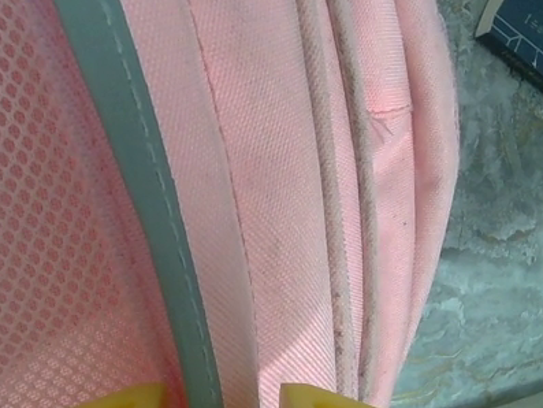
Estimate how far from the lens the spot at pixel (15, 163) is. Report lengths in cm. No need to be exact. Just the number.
9
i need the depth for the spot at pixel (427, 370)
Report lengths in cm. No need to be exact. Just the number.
28
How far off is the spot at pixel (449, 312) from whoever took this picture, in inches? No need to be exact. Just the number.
11
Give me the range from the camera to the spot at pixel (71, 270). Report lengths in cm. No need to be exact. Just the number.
9
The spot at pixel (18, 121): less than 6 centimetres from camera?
Nope
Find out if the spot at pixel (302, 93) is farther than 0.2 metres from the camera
Nope
